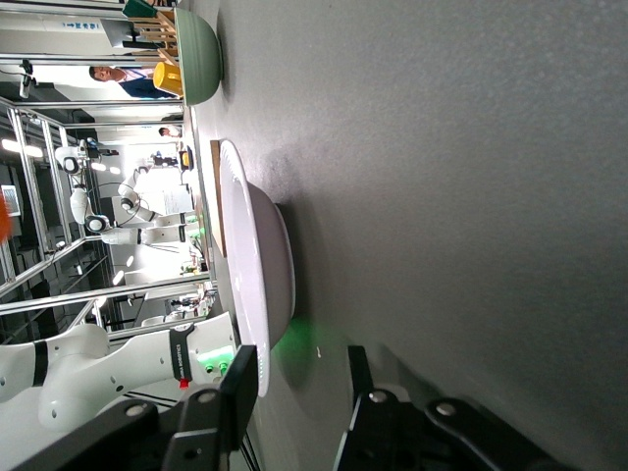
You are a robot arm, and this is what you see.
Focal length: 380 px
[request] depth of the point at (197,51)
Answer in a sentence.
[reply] The point at (197,51) lies at roughly 51.1 cm from the camera.
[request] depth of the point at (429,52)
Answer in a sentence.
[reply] The point at (429,52) lies at roughly 11.1 cm from the camera.
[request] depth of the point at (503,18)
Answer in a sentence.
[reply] The point at (503,18) lies at roughly 8.5 cm from the camera.
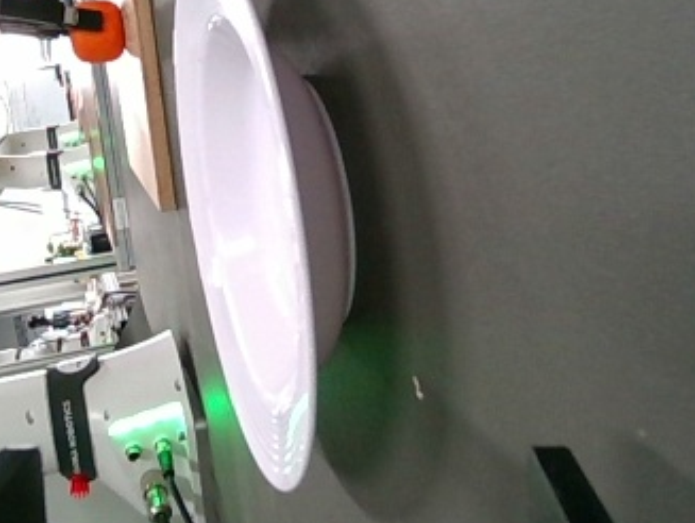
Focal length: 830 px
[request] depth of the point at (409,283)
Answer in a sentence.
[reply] The point at (409,283) lies at roughly 25.6 cm from the camera.
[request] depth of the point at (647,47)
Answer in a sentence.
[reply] The point at (647,47) lies at roughly 13.7 cm from the camera.
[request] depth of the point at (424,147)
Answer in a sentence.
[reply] The point at (424,147) lies at roughly 22.8 cm from the camera.
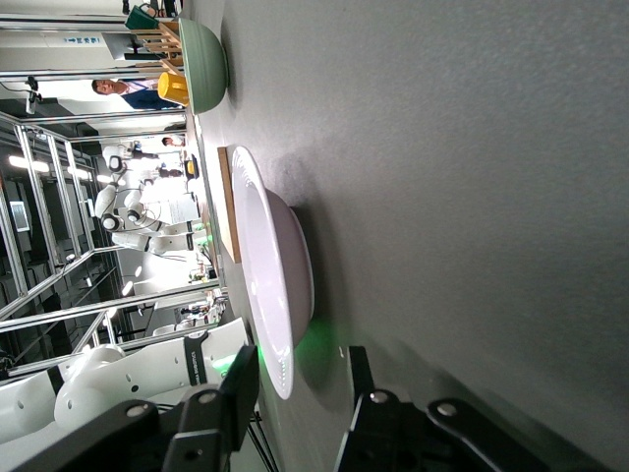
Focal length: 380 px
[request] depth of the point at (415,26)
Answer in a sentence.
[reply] The point at (415,26) lies at roughly 12.8 cm from the camera.
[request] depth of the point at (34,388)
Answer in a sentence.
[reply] The point at (34,388) lies at roughly 75.9 cm from the camera.
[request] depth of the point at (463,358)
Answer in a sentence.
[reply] The point at (463,358) lies at roughly 13.3 cm from the camera.
